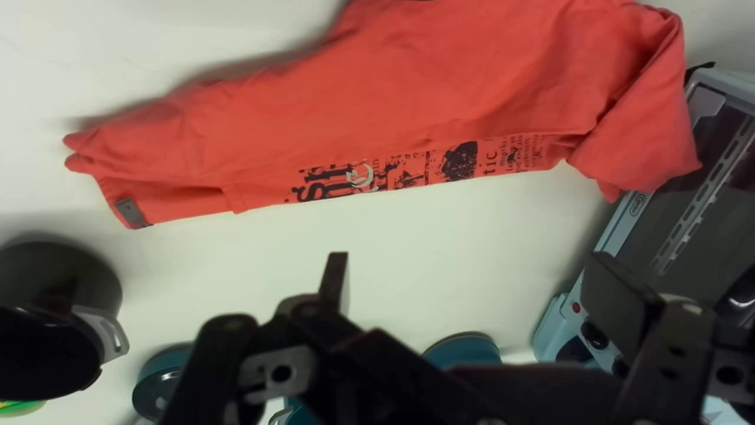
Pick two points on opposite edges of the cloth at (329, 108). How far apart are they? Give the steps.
Real span ≈ 44.2 cm
Edges: (110, 121), (682, 89)
Span in pixels = √((682 - 110)² + (121 - 89)²) = 573 px
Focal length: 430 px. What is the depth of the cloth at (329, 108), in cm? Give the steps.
Distance = focal length × real span / span in pixels = 430 × 44.2 / 573 = 33.2 cm
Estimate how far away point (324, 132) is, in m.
0.356
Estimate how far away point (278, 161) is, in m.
0.363
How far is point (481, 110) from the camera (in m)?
0.371
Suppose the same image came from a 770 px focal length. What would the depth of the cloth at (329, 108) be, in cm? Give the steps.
Distance = focal length × real span / span in pixels = 770 × 44.2 / 573 = 59.4 cm
